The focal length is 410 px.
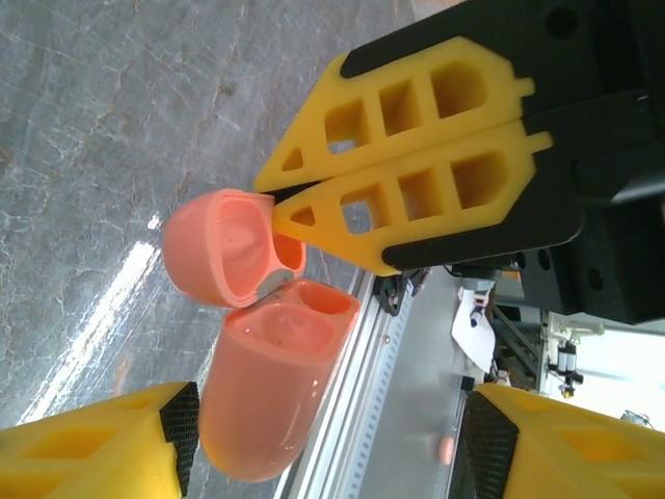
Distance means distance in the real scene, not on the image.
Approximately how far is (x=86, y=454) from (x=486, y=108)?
9.6 centimetres

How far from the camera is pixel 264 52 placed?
11.67 inches

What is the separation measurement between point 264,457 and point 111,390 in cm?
18.0

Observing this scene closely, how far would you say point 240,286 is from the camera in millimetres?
77

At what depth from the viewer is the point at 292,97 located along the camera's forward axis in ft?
1.077

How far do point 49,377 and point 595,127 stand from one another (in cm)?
22.4

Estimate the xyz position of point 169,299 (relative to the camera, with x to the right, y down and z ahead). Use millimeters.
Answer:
(-92, 29, 239)

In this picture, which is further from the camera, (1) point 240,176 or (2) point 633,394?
(2) point 633,394

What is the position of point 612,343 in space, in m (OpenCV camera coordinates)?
(2.335, 0.762, 3.315)

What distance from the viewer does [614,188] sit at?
2.91 inches

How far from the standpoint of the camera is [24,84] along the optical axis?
0.564ft

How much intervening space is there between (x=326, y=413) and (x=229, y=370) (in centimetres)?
35.5

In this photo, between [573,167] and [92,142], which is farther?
[92,142]

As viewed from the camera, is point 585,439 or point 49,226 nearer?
point 585,439

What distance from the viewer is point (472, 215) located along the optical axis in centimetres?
8.3

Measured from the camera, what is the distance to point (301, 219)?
9.8cm

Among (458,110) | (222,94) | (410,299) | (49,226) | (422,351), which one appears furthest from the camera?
(422,351)

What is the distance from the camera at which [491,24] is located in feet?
0.257

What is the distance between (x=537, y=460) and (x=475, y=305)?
2.833ft

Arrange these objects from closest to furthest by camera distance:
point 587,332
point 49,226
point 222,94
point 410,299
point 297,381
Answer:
point 297,381, point 49,226, point 222,94, point 410,299, point 587,332

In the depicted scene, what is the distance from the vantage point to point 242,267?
0.274 ft

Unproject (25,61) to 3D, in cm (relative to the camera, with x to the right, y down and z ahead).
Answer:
(-12.8, -8.0, 17.2)

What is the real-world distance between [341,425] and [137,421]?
0.385 meters
